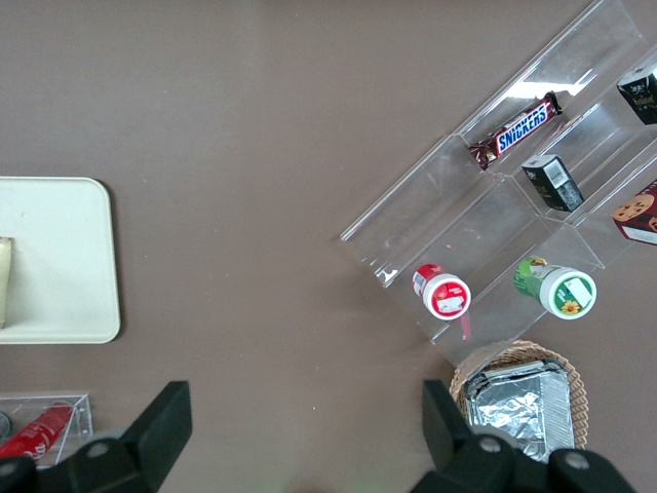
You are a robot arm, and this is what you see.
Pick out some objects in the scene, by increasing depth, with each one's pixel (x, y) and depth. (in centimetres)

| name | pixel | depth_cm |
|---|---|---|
| green white bottle | [567, 293] | 41.6 |
| red white bottle | [445, 295] | 43.6 |
| small black box | [548, 175] | 47.7 |
| brown candy bar | [538, 114] | 54.7 |
| silver foil package | [531, 403] | 59.9 |
| clear plastic bin | [437, 190] | 61.2 |

